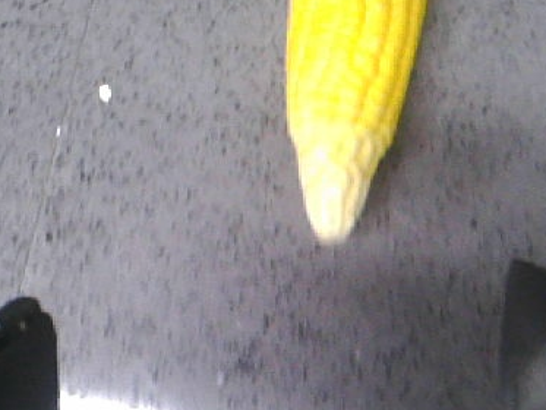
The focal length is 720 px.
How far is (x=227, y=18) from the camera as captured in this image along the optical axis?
274mm

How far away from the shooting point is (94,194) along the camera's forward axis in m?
0.265

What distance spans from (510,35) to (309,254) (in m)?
0.113

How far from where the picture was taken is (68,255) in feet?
0.857

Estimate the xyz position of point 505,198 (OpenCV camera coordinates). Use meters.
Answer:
(0.084, -0.003, 0.261)

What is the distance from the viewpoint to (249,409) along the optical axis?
25.2 cm

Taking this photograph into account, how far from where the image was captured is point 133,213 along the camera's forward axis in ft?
0.863

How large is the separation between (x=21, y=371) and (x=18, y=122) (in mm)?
186

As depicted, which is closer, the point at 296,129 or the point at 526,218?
the point at 296,129

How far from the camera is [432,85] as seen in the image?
0.879 feet

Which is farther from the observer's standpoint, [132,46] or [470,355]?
[132,46]

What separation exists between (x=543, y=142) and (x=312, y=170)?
9.2 centimetres

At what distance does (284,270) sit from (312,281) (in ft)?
0.035

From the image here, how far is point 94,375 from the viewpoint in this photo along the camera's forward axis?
255 mm

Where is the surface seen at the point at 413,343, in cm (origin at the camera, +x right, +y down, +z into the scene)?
(4.8, 4.7, 25.4)

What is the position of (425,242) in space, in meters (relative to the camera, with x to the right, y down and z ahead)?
(0.054, 0.013, 0.259)

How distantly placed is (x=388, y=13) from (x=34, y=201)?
5.62 inches

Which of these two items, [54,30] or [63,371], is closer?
[63,371]

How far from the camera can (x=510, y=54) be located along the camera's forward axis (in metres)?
0.269

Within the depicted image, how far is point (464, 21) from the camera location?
27.2 centimetres

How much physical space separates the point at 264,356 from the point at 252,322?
0.039ft
